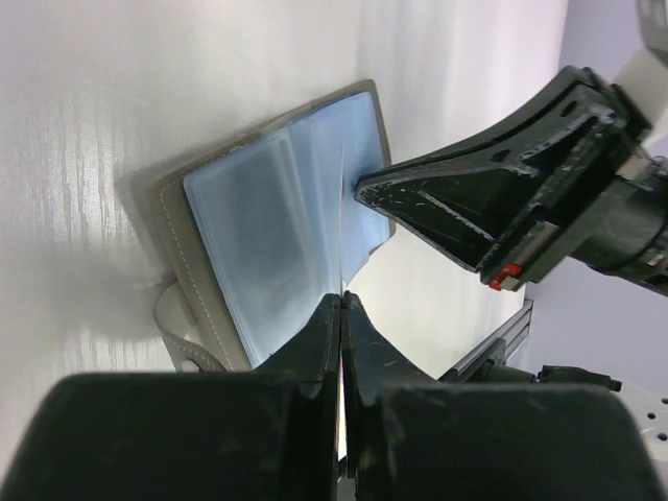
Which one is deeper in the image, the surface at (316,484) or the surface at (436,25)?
surface at (436,25)
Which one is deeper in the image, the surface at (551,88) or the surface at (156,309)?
surface at (551,88)
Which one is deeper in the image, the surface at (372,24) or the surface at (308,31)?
surface at (372,24)
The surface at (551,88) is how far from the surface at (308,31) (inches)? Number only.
4.7
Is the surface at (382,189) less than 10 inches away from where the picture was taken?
Yes.
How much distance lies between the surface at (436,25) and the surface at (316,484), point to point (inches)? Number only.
12.5
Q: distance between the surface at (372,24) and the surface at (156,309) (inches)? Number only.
7.6
